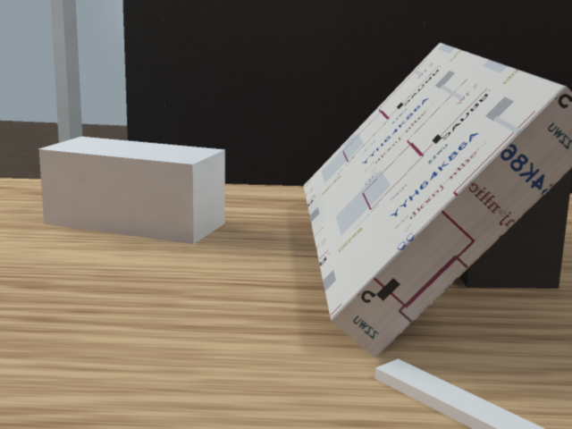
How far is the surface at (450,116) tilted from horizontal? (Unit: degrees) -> 48
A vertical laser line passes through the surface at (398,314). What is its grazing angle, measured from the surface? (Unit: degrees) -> 0
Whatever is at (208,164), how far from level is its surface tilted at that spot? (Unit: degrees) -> 90
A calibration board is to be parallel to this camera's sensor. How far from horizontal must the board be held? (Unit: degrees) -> 74
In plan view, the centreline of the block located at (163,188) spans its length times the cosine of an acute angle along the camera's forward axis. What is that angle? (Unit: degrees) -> 71
